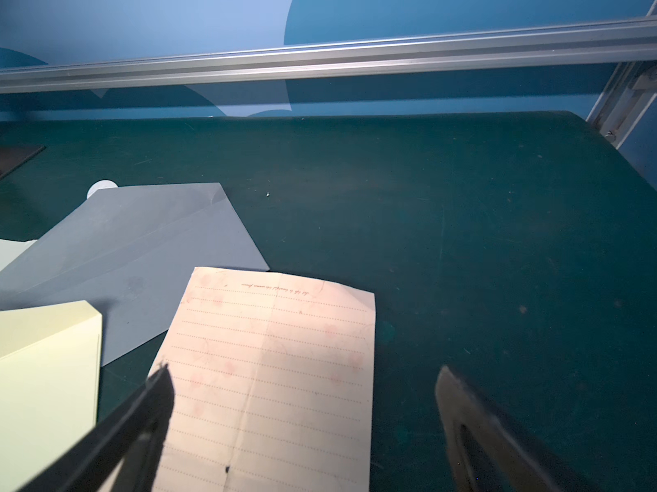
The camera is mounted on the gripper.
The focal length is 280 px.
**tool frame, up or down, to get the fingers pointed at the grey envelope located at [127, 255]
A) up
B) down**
B) down

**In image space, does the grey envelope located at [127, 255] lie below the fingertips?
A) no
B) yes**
A) no

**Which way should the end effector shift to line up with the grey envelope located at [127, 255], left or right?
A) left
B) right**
A) left

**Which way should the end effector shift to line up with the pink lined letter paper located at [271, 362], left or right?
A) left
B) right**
A) left

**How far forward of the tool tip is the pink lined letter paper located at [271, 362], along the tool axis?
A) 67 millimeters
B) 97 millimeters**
A) 67 millimeters

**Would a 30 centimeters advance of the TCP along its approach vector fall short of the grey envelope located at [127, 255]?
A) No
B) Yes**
A) No

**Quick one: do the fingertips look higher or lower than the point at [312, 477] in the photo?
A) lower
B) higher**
B) higher

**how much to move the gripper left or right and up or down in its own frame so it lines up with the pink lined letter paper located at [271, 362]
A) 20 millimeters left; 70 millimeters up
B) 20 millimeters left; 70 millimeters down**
B) 20 millimeters left; 70 millimeters down

